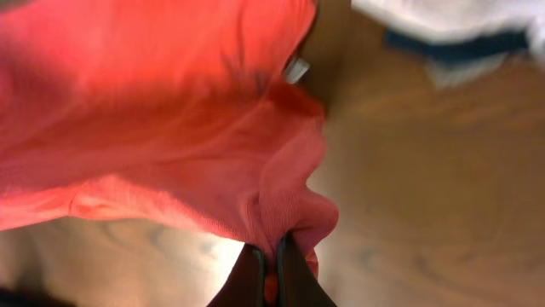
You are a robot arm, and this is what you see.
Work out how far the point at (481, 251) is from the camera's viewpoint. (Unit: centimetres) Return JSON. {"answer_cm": 35.5}
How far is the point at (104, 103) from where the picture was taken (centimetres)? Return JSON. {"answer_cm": 45.7}
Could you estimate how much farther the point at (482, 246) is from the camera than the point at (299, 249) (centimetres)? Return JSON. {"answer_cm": 27.5}
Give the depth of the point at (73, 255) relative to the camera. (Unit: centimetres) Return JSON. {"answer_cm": 49.6}
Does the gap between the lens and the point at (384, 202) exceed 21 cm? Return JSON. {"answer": true}
